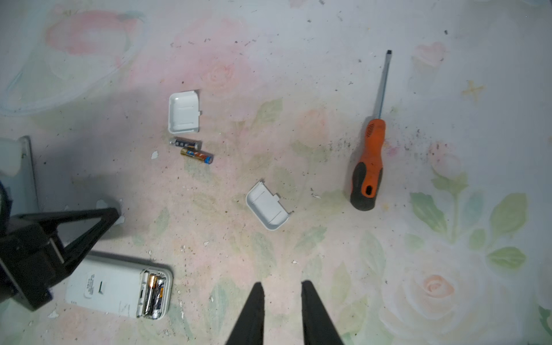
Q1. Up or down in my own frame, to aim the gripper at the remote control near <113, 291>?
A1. down

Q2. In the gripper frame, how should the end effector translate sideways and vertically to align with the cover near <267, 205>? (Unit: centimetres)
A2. 1.4 left / 5.0 down

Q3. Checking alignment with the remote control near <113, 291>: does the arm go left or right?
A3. left

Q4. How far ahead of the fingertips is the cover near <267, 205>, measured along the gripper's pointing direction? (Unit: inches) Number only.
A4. 5.7

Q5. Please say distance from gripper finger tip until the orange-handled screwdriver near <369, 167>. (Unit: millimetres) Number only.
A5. 166

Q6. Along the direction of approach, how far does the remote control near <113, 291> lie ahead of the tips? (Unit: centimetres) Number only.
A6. 9.6

